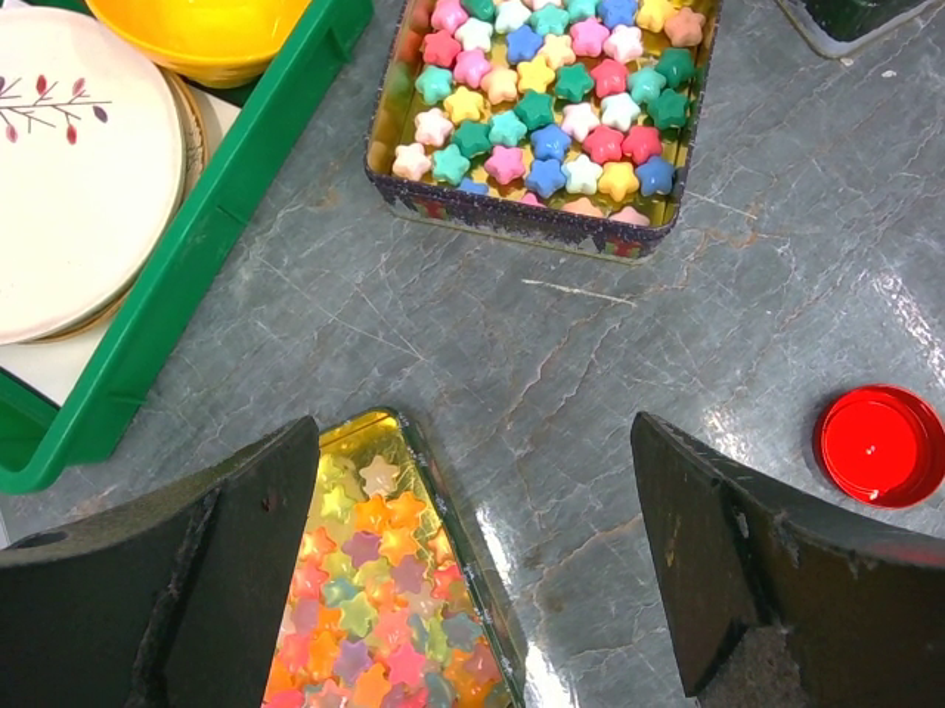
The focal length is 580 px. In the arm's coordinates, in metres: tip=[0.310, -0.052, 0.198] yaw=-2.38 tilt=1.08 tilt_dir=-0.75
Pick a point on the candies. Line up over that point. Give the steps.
Candies: at (547, 103)
Where the gripper would land: (516, 451)
Offset right in the picture ≈ 0.024 m
Offset up in the picture ≈ 0.204 m
Picture right, in the arm's axes = (cos(yaw), sin(yaw)) = (cos(-2.38), sin(-2.38)) = (-0.724, -0.690)
Picture up, in the arm's axes = (-sin(yaw), cos(yaw)) = (0.690, -0.724)
Move = offset right × picture right + offset up × picture up = 0.024 × (-0.724, -0.690) + 0.204 × (0.690, -0.724) = (0.123, -0.164) m
New position = tip + move = (0.310, -0.052) + (0.123, -0.164) = (0.433, -0.216) m
Length of the move = √(0.123² + (-0.164)²) = 0.205 m
Already lined up (within 0.02 m)? 0.205 ≥ 0.02, so no
